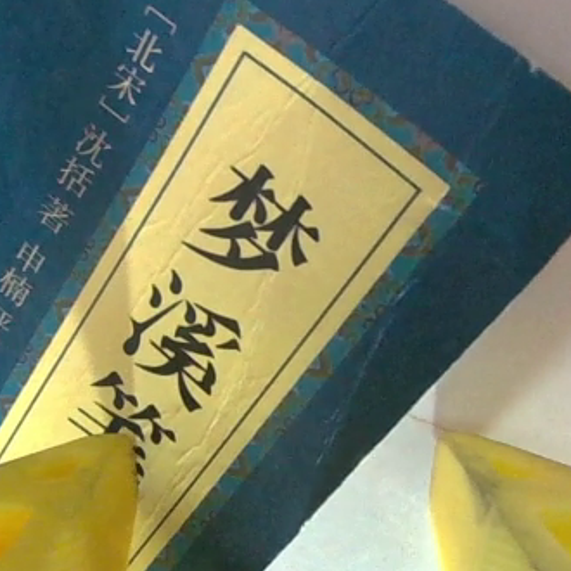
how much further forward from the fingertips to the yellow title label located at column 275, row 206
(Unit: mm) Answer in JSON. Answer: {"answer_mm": 10}
